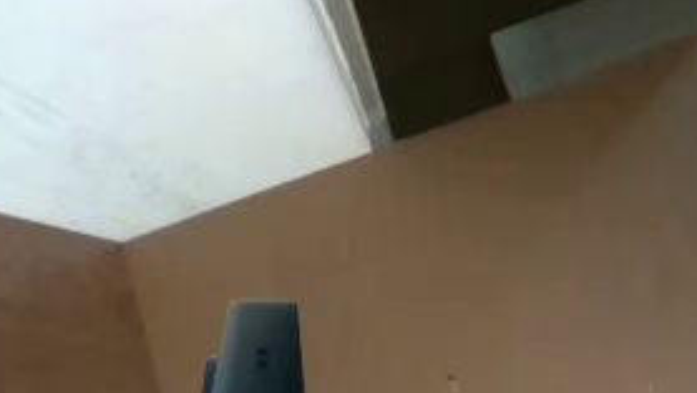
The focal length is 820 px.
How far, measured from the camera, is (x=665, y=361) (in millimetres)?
943

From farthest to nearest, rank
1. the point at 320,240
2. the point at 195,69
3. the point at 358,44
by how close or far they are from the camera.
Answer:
the point at 320,240 > the point at 358,44 > the point at 195,69

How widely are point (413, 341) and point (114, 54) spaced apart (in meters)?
0.58

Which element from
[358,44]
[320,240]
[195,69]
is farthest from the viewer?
[320,240]

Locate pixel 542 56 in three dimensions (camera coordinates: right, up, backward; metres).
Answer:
(0.233, 0.168, -1.061)

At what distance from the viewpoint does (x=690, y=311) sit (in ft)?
3.11

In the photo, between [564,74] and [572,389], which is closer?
[572,389]

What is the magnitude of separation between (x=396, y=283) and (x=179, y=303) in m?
0.28

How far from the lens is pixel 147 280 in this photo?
41.39 inches

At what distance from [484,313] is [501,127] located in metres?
0.22

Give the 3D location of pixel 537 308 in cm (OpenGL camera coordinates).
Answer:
(21.6, -13.2, -97.2)

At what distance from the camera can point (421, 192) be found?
1014 millimetres

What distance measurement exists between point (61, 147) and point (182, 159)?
17.7 centimetres

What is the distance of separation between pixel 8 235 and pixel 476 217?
1.750ft

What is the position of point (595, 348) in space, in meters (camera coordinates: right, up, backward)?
(0.278, -0.176, -0.956)

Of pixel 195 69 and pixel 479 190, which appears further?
pixel 479 190

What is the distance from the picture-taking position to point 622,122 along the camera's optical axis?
0.99 meters

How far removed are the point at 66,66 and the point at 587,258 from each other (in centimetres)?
66.5

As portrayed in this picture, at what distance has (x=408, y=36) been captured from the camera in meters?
1.00

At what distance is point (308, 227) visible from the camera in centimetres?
102.9

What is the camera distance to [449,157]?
101.5cm

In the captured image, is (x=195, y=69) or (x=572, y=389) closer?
(x=195, y=69)

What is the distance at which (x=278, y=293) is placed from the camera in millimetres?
1020
